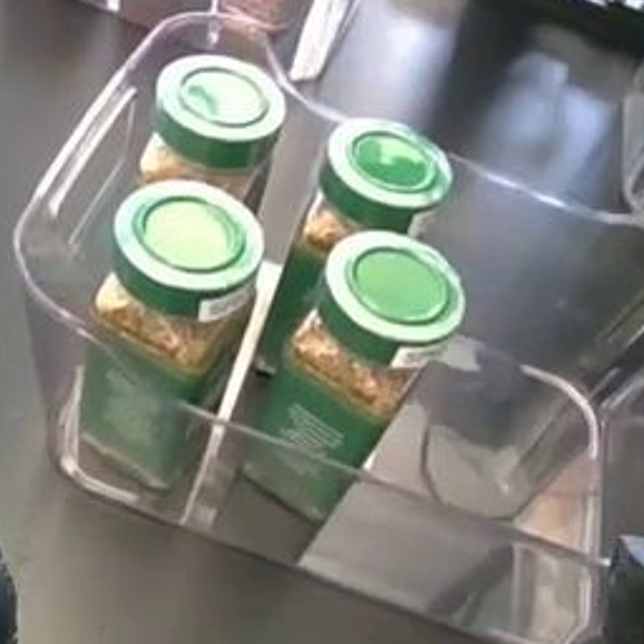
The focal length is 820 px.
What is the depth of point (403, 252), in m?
0.252
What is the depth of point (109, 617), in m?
0.289
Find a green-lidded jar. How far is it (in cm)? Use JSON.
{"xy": [172, 300], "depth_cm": 23.2}
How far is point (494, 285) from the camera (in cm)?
36.9
